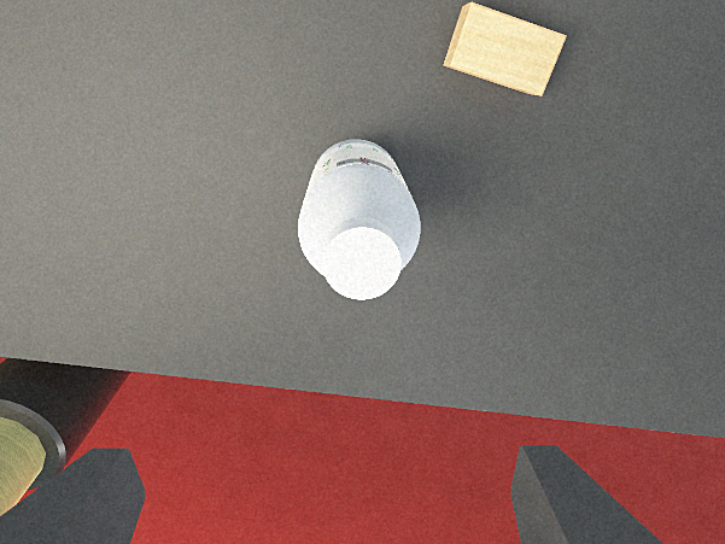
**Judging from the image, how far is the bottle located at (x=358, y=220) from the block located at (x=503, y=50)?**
Best guess: 14.1cm.

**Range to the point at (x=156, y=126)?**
That's 28.6cm.

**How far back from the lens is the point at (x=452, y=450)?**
Looks like 82.9cm.

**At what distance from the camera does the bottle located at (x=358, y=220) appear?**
Maybe 18.5cm.

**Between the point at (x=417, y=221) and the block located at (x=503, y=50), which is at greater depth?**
I think the block located at (x=503, y=50).

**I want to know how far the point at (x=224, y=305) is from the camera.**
33.5cm or so.

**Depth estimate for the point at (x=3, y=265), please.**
Maybe 31.9cm.

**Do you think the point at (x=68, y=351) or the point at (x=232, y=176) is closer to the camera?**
Should be the point at (x=232, y=176).

